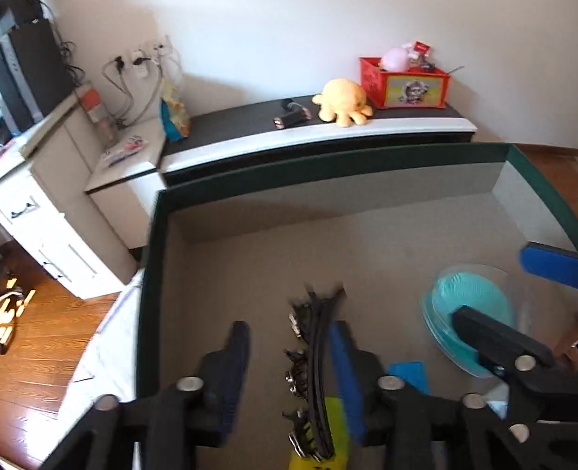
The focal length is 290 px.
Less than 0.2 metres from the camera: is that where the box near column 148, row 284 is? Yes
What's the as-the-crow-flies distance from the spot at pixel column 444, row 129 to the spot at pixel column 181, row 256? Reply in plain English. From the spot at pixel column 444, row 129 to the spot at pixel column 181, row 256 it is 1.032 metres.
is the spot at pixel column 520, row 244 closer than 0.07 metres to the camera No
Quick one: the spot at pixel column 258, row 212 or the spot at pixel column 444, row 129, which is farther out from the camera? Reply in plain English. From the camera's viewpoint, the farther of the spot at pixel column 444, row 129 and the spot at pixel column 258, row 212 is the spot at pixel column 444, row 129.
What depth does the camera see the spot at pixel column 347, row 16 at? Reply in plain English. The camera sees the spot at pixel column 347, row 16 at a depth of 0.866 metres.
